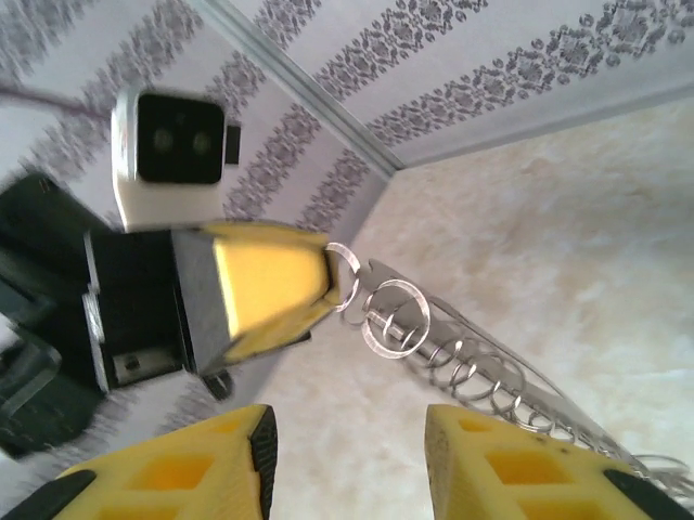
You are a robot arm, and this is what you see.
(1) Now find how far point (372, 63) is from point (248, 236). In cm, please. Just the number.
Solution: 61.5
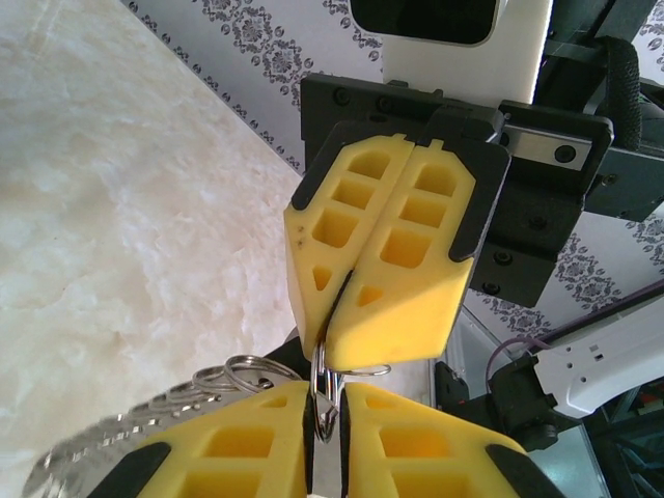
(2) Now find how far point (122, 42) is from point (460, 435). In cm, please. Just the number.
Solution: 55.9
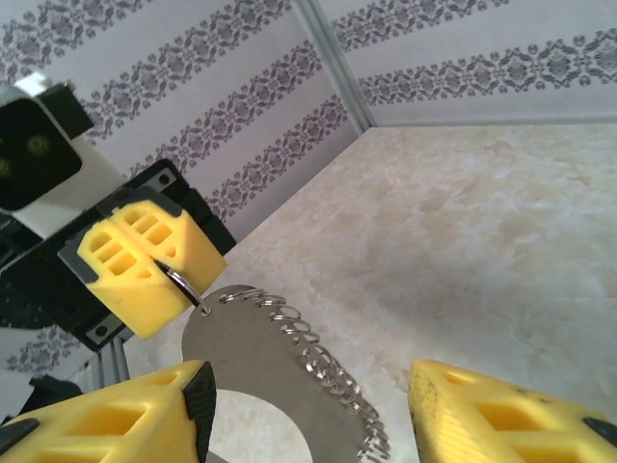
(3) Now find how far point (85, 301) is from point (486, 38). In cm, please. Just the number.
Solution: 63.8
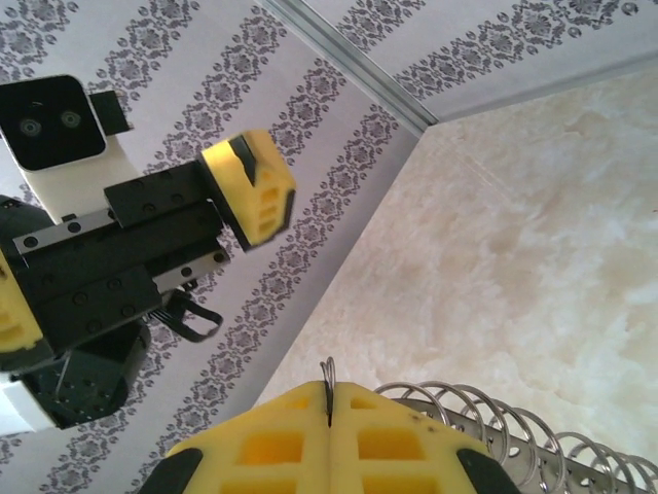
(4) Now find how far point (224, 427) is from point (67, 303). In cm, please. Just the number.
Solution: 15.7
